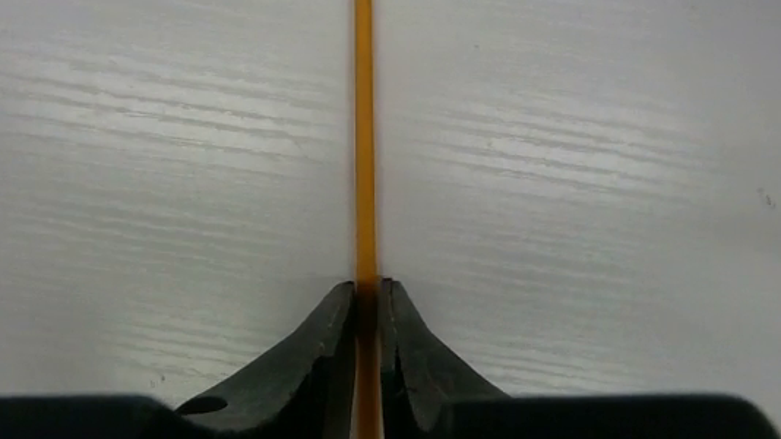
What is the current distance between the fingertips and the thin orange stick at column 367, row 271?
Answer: 0.7 cm.
